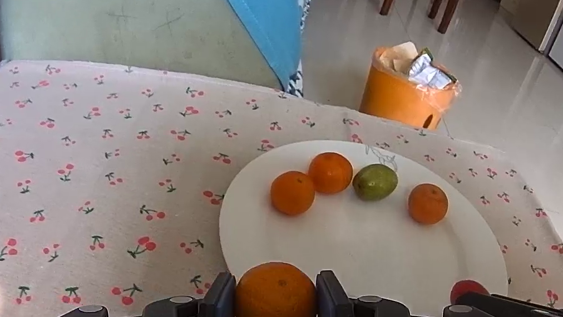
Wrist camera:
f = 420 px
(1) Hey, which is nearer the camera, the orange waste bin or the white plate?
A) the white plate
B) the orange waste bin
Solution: A)
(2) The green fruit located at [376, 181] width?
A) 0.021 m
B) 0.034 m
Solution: B)
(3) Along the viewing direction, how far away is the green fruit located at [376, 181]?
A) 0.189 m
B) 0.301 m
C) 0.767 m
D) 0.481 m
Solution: B)
